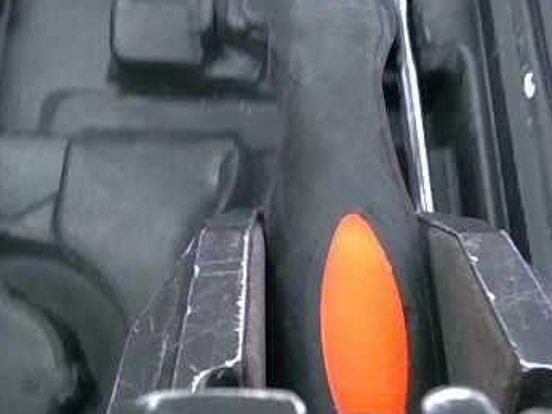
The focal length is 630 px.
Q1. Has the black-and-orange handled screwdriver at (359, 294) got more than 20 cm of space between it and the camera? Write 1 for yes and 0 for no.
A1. 0

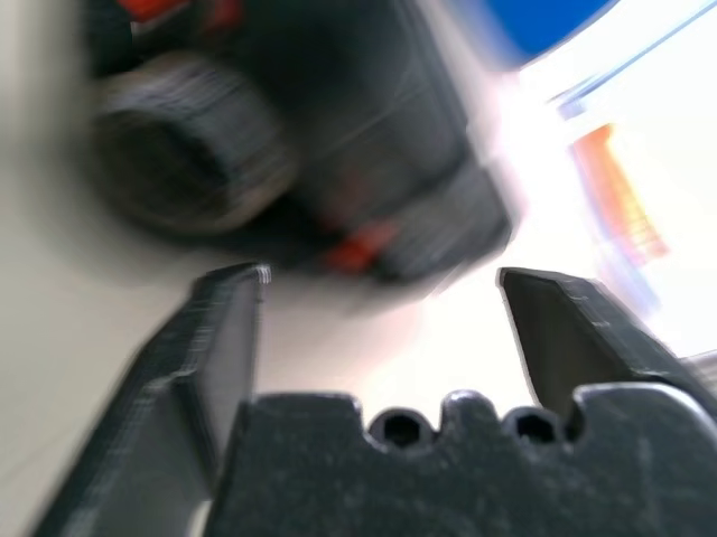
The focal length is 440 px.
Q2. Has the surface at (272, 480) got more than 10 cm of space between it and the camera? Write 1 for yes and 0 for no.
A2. 0

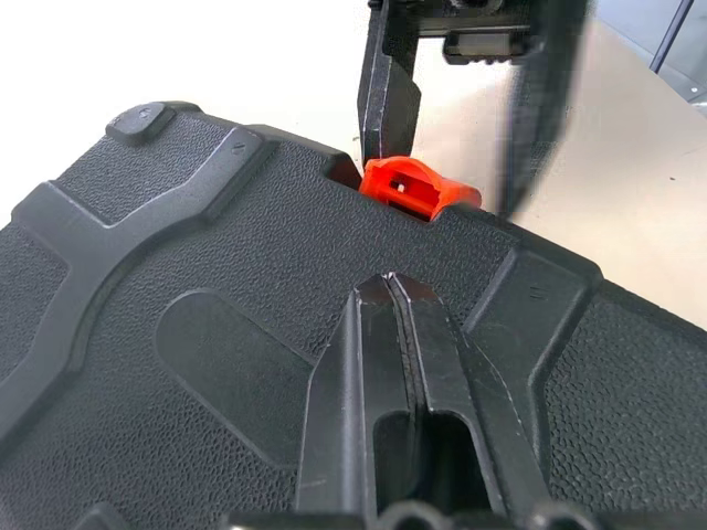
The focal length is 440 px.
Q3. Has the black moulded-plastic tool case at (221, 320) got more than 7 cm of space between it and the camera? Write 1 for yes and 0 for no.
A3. 1

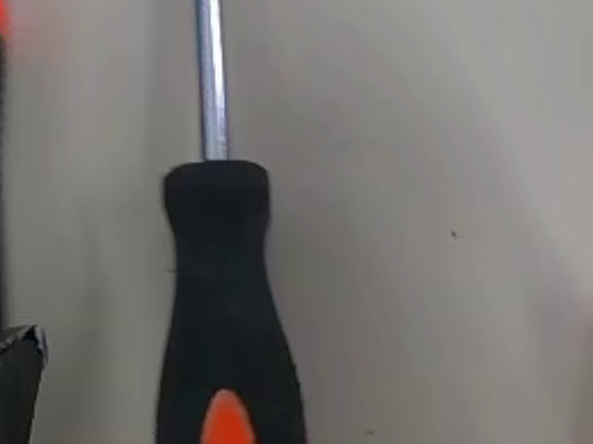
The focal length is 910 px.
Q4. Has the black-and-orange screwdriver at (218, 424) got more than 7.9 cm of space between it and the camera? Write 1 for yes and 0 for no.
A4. 1

